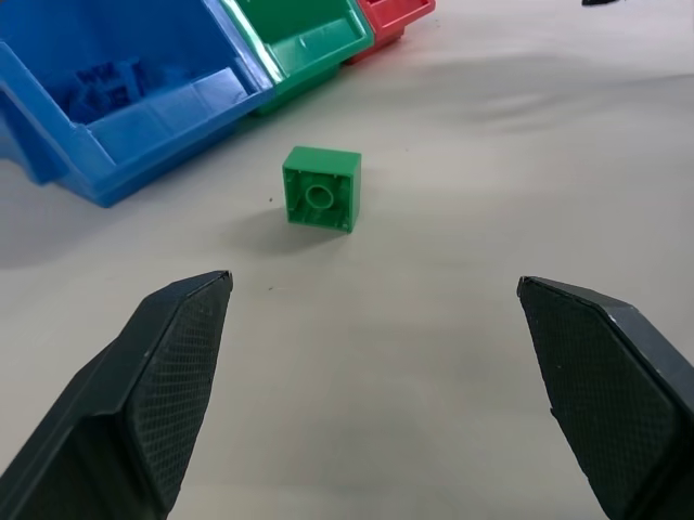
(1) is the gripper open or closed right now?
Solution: it's open
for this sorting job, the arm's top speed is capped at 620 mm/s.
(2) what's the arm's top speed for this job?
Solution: 620 mm/s
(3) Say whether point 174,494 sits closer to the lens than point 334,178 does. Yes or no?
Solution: yes
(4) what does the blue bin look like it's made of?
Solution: it looks like it's made of shiny plastic.
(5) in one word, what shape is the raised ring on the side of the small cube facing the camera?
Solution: round
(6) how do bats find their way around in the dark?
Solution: many bats use echolocation, making sounds and listening for the echoes.
